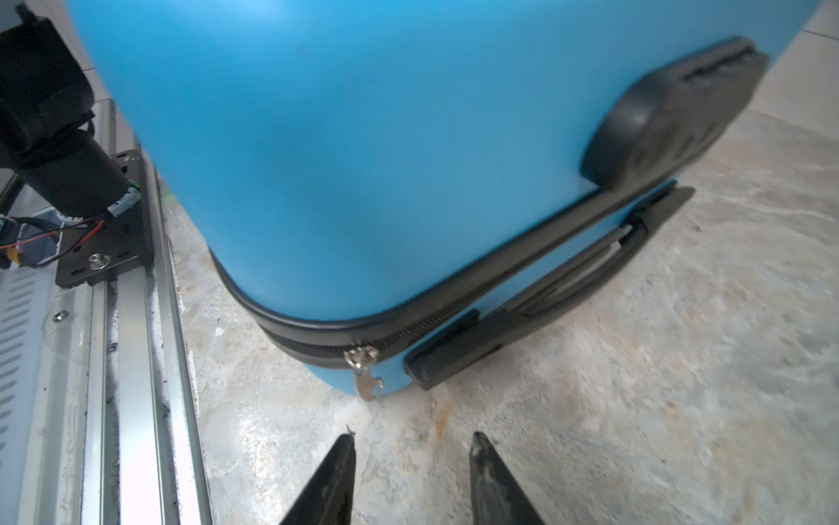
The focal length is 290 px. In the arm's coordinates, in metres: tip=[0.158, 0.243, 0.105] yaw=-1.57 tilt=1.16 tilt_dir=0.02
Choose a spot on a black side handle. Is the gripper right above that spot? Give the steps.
Black side handle: at (473, 337)
Where the gripper would land: (407, 491)
Offset right in the image ≈ 0.033 m
Offset up in the image ≈ 0.049 m
Image right, in the arm's axes = (cos(yaw), sin(yaw)) = (cos(-1.57), sin(-1.57)) = (0.001, -1.000)
Image up, in the arm's axes = (-sin(yaw), cos(yaw)) = (1.000, 0.001)
Move = offset right * image right + offset up * image up = 0.033 * (0.001, -1.000) + 0.049 * (1.000, 0.001) = (0.049, -0.033) m
Target = tip + move = (0.158, 0.243) + (0.049, -0.033) = (0.207, 0.210) m
Length of the move = sqrt(0.049^2 + (-0.033)^2) = 0.059 m
Lined up (within 0.02 m)? 0.059 >= 0.02, so no
